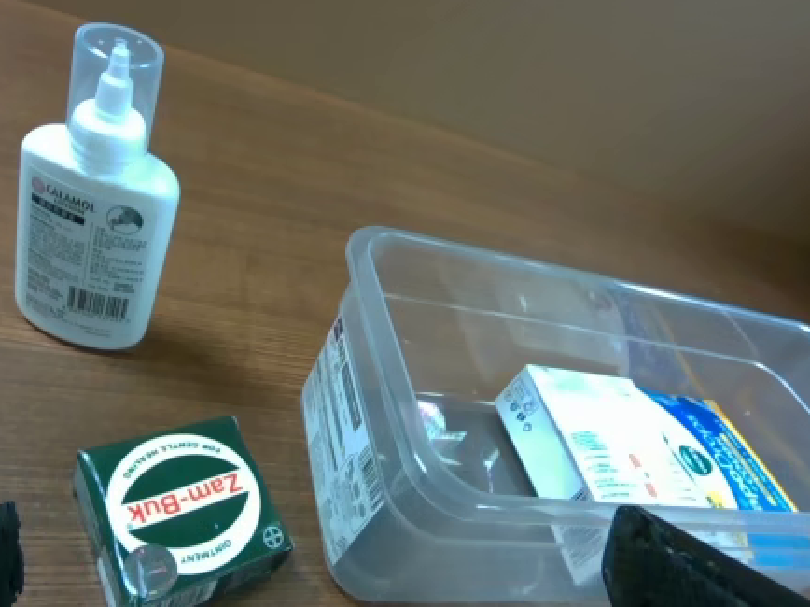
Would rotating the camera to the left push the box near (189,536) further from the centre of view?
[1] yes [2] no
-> [2]
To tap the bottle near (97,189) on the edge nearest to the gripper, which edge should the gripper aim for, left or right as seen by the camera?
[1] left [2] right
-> [2]
